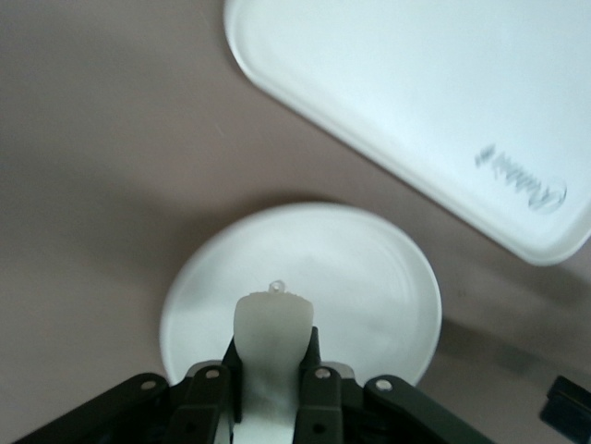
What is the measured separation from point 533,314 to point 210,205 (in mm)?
283

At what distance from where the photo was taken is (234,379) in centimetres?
12.4

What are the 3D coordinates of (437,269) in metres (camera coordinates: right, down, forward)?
(0.106, 0.033, 0.273)

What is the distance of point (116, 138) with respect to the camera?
20.9cm

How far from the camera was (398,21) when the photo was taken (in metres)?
0.208

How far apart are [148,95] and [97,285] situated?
12.8 centimetres

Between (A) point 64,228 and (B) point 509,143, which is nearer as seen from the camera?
(A) point 64,228

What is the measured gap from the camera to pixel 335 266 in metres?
0.247

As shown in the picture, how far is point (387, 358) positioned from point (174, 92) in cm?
24.2

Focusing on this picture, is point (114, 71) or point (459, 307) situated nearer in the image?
point (114, 71)

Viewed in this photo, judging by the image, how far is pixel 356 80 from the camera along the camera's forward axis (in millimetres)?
215

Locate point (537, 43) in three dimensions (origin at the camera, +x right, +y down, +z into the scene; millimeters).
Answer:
(153, -116, 226)

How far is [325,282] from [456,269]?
0.107 m

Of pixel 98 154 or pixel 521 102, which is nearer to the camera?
pixel 98 154

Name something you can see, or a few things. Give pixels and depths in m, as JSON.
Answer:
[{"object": "plate", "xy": [369, 277], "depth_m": 0.255}, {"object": "small pale bun", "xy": [272, 319], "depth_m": 0.128}]

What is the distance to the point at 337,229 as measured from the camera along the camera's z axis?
0.773 feet

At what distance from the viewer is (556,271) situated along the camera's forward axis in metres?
0.292

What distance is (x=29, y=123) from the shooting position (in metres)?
0.200
